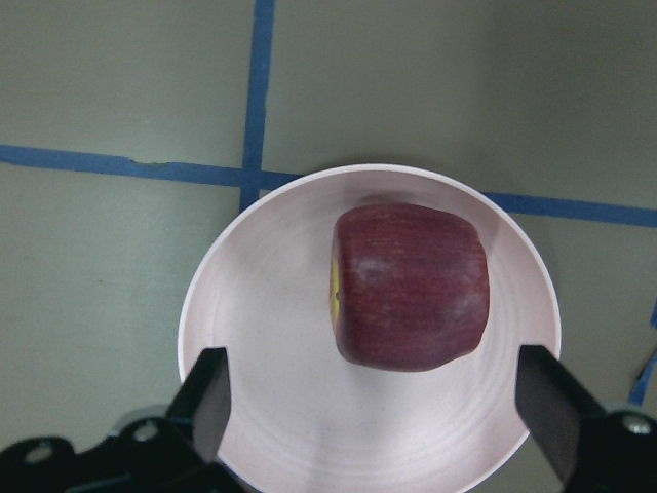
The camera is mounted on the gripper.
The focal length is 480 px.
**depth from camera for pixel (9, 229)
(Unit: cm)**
25.8 cm, roughly.

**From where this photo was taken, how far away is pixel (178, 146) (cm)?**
About 24.9 cm.

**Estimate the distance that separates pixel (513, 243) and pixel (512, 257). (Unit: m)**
roughly 0.009 m

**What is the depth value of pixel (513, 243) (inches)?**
Somewhere near 9.5 in.

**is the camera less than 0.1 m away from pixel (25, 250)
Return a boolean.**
false

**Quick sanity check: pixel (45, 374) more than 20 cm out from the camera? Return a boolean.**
true

